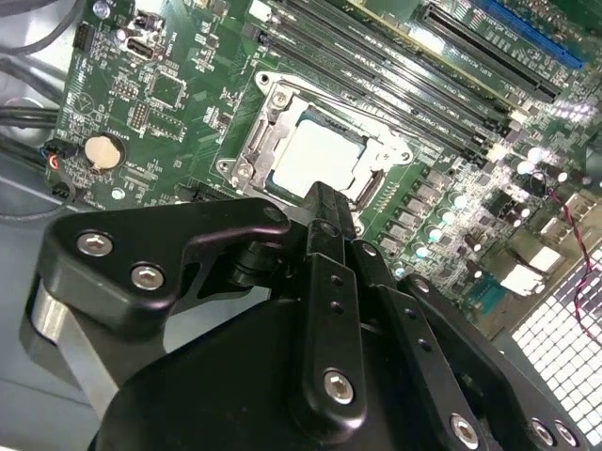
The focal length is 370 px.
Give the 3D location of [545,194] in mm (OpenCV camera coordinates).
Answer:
(150, -17, 225)

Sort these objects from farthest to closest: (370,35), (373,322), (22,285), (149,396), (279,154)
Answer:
1. (279,154)
2. (370,35)
3. (22,285)
4. (373,322)
5. (149,396)

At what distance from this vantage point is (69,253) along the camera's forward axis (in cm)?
6.6

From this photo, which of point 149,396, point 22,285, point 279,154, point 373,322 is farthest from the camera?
point 279,154

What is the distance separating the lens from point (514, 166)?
23.2 centimetres

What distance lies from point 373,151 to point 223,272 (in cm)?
14.1

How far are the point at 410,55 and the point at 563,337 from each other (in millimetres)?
183

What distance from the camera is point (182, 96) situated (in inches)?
8.28

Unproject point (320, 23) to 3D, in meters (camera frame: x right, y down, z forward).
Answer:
(0.011, -0.104, 0.192)

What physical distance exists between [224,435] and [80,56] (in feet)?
0.718

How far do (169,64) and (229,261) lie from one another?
146mm

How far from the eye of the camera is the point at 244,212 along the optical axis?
0.105 m

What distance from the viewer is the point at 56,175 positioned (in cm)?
22.9

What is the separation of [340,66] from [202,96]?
79 millimetres

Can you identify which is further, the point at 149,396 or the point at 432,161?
the point at 432,161

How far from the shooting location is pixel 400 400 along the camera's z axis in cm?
7.5

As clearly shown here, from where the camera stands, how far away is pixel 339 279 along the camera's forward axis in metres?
0.094

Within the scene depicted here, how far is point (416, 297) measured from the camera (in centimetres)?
11.2

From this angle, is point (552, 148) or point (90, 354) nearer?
point (90, 354)

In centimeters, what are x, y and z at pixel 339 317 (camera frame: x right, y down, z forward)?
(0.9, 2.0, 8.1)

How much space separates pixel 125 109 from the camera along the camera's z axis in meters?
0.213

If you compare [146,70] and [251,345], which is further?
[146,70]
